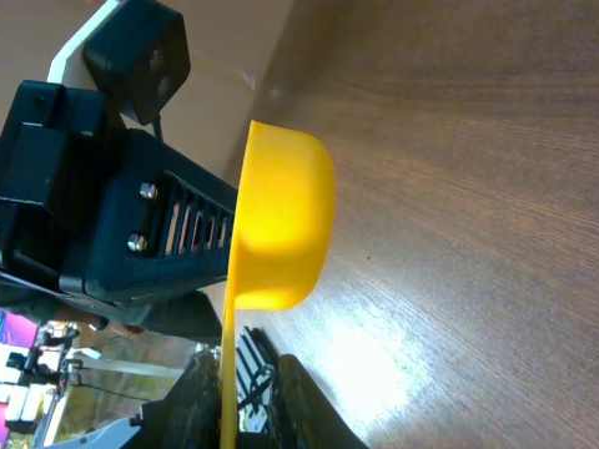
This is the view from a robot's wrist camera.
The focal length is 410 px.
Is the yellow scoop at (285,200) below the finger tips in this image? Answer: no
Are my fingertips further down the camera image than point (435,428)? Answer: no
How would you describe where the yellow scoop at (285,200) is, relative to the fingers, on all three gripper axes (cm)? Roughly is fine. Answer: right 1 cm, up 3 cm and forward 4 cm
